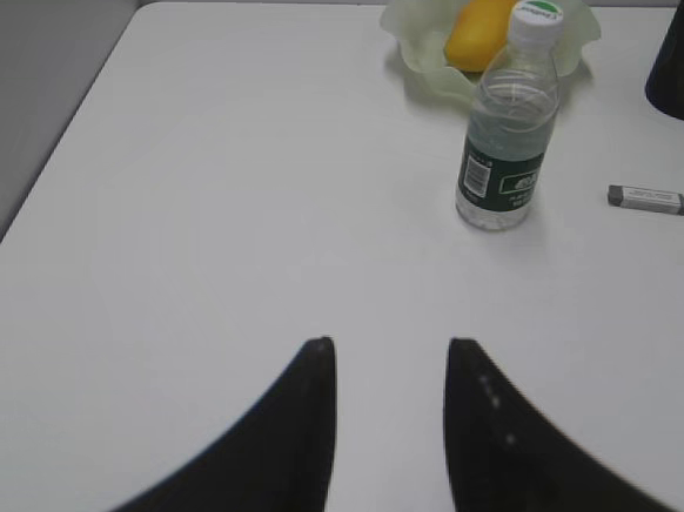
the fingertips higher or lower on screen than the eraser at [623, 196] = lower
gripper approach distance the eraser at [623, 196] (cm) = 34.7
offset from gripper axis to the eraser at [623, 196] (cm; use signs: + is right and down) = (19.4, 7.0)
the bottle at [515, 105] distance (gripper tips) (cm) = 29.1
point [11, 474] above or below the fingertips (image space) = below
